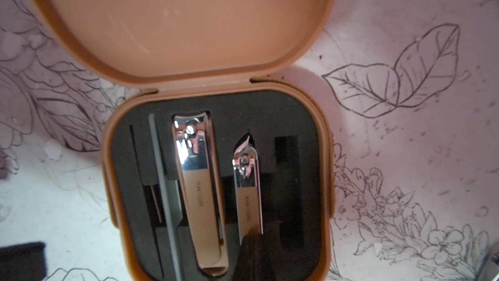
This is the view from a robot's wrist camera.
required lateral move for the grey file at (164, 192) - Left
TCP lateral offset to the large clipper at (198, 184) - 3 cm left
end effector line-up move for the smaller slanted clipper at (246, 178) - 0 cm left and 3 cm up
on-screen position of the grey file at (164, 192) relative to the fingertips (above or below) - Above
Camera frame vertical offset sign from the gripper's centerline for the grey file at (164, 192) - Up
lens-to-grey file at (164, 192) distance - 9 cm
